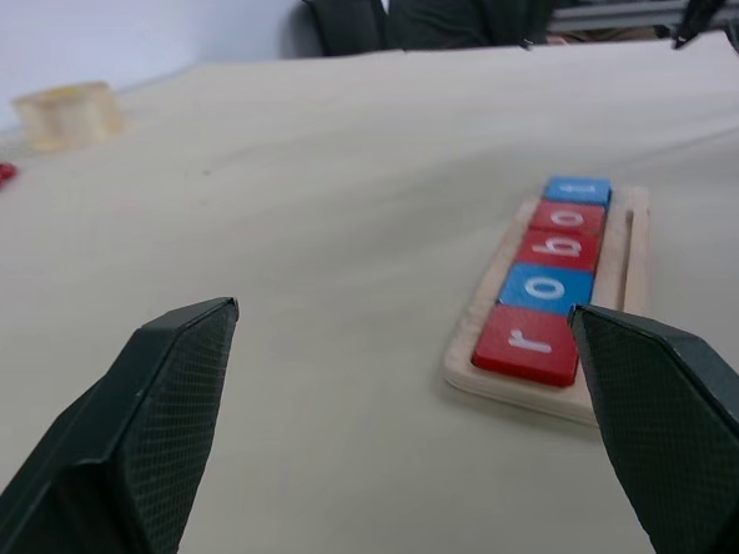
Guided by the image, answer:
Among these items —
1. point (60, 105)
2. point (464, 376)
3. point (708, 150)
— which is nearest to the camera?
point (464, 376)

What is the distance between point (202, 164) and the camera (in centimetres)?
38.1

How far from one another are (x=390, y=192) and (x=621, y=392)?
219 millimetres

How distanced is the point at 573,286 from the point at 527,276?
17mm

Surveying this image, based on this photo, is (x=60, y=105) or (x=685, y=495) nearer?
(x=685, y=495)

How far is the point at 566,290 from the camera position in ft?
0.576

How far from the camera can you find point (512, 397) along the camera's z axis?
14.7 centimetres

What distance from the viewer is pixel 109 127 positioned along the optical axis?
497 mm

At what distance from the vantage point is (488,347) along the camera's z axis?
0.155 m

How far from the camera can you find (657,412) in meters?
0.072

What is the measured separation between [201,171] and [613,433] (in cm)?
34.5

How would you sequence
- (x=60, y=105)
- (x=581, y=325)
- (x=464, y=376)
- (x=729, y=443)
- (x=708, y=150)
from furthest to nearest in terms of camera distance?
(x=60, y=105) → (x=708, y=150) → (x=464, y=376) → (x=581, y=325) → (x=729, y=443)

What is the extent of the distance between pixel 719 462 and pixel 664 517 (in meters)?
0.016

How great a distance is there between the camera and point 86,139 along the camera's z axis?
0.483 meters

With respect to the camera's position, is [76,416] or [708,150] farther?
[708,150]

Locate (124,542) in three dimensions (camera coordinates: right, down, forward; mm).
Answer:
(-30, 33, 59)

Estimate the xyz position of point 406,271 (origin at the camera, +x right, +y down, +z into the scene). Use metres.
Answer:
(0.016, -0.002, 0.216)

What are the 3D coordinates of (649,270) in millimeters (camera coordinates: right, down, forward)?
(113, -3, 197)

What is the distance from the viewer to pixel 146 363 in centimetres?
6.6

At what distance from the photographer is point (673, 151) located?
0.290 metres

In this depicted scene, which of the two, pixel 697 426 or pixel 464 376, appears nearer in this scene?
pixel 697 426

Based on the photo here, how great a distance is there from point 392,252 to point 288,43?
912 millimetres
